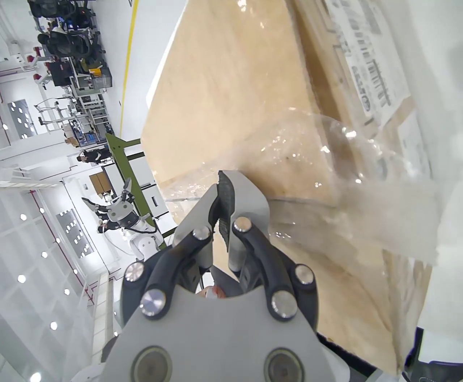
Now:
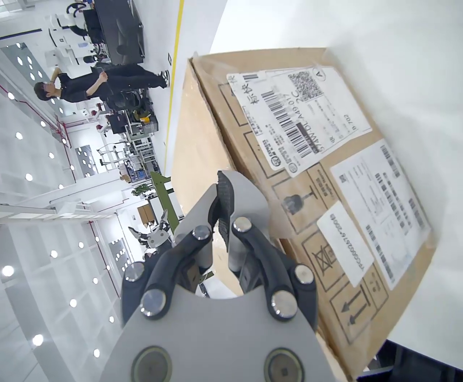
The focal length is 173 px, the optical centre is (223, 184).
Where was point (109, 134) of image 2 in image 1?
[49, 86]
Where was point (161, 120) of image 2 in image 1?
[116, 74]
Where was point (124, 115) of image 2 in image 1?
[69, 63]
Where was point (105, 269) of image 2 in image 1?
[55, 242]
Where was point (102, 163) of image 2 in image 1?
[41, 122]
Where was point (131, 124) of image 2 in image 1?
[77, 76]
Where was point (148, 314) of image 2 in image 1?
on the gripper
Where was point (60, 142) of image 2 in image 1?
out of view
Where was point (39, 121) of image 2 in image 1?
out of view
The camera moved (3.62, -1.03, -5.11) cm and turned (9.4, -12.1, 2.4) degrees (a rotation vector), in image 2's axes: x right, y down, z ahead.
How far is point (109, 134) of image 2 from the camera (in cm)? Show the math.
Match in image 1: (49, 86)
Lens distortion: too large to triangulate
Estimated depth ≈ 554.4 cm
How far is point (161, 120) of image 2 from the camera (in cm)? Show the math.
Match in image 1: (116, 74)
Lens distortion: too large to triangulate
Estimated depth ≈ 386.3 cm
